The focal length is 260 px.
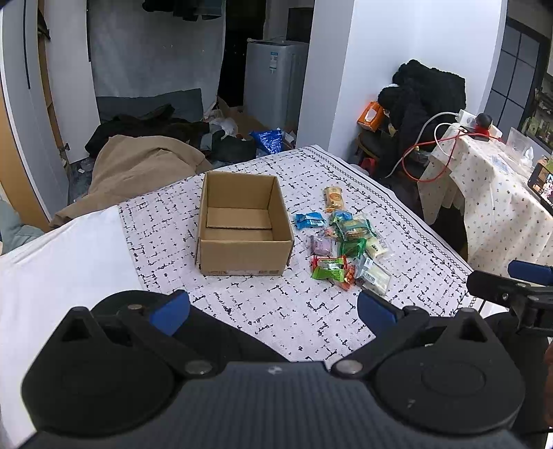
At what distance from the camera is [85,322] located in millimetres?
68

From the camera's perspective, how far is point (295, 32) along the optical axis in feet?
4.745

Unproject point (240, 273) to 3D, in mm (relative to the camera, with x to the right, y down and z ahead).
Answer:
(-58, 75, 437)

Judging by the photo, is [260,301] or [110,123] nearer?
[260,301]

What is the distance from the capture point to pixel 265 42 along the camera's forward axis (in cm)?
131.9

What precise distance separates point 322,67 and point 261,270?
96.1 centimetres

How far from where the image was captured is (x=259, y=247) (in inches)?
15.37

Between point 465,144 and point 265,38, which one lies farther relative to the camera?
point 265,38

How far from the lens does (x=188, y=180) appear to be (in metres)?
0.647

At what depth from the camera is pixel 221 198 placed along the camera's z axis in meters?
0.543

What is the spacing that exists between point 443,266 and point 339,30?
945mm

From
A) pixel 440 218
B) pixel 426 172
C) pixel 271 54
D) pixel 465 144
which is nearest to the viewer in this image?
pixel 465 144

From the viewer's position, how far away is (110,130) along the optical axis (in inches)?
51.04

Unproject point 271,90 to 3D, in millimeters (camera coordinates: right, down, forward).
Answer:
(-13, -864, 1425)

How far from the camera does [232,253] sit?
1.290 ft

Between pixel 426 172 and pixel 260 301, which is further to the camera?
pixel 426 172

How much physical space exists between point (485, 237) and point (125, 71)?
2106mm

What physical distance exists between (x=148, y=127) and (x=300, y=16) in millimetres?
1304

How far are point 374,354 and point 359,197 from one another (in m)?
0.619

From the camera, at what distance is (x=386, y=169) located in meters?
0.973

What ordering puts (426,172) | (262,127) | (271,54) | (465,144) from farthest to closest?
(262,127)
(271,54)
(426,172)
(465,144)

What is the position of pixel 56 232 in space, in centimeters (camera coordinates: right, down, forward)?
(-53.1, 0.7, 45.7)

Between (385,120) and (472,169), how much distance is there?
2.298ft
